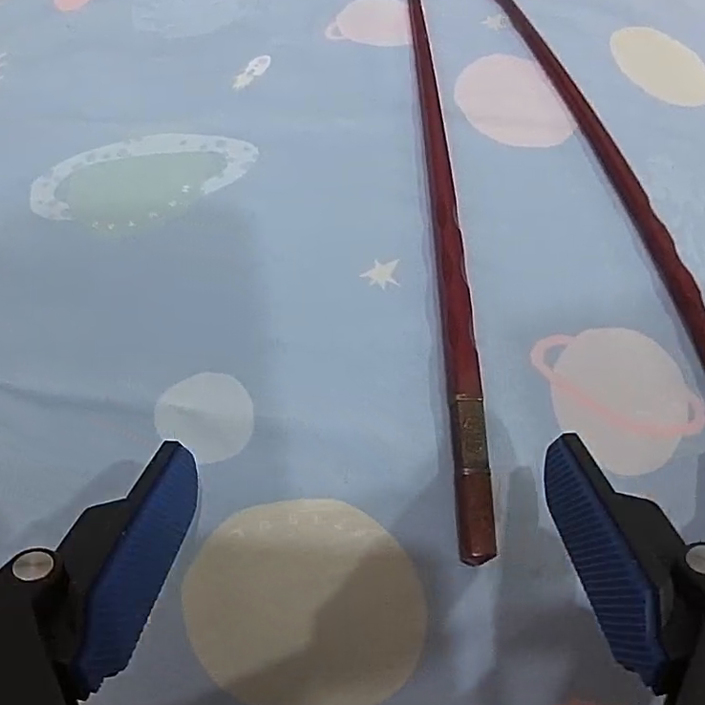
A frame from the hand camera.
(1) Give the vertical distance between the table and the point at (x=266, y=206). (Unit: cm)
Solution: Its height is 0.0 centimetres.
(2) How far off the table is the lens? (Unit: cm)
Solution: The camera is at 13.6 centimetres.
